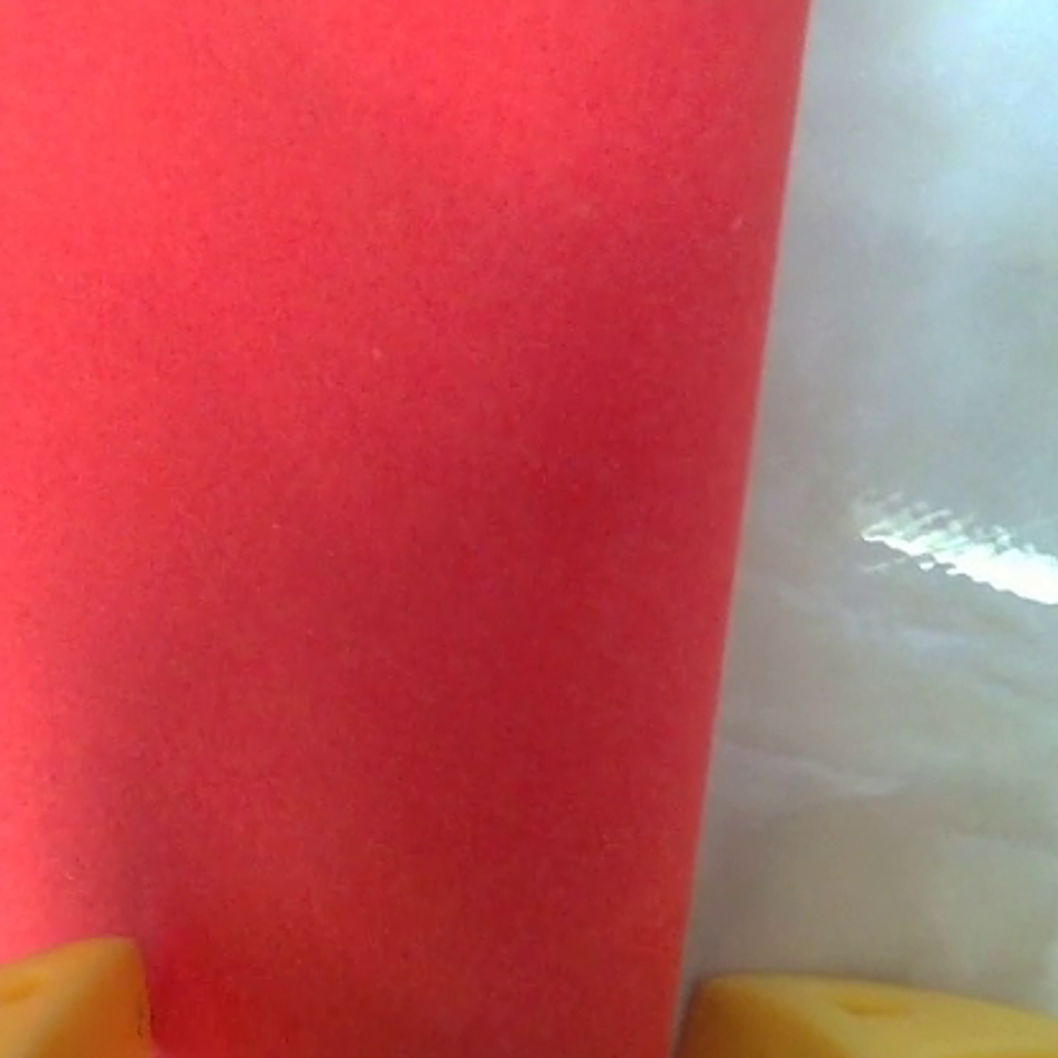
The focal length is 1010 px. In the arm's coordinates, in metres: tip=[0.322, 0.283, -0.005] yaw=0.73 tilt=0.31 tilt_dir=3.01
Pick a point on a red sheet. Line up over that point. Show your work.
Red sheet: at (263, 360)
Going straight down, the gripper lands at: (443, 986)
Gap right in the image ≈ -0.010 m
Gap up in the image ≈ 0.056 m
Image right, in the arm's axes = (cos(yaw), sin(yaw)) = (cos(0.73), sin(0.73)) = (0.745, 0.667)
Image up, in the arm's axes = (-sin(yaw), cos(yaw)) = (-0.667, 0.745)
Move = gap right * image right + gap up * image up = -0.010 * (0.745, 0.667) + 0.056 * (-0.667, 0.745) = (-0.045, 0.035) m
New position = tip + move = (0.322, 0.283) + (-0.045, 0.035) = (0.277, 0.318) m
Length of the move = sqrt((-0.045)^2 + 0.035^2) = 0.057 m
Lined up before the move (within 0.02 m)? 0.057 >= 0.02, so no
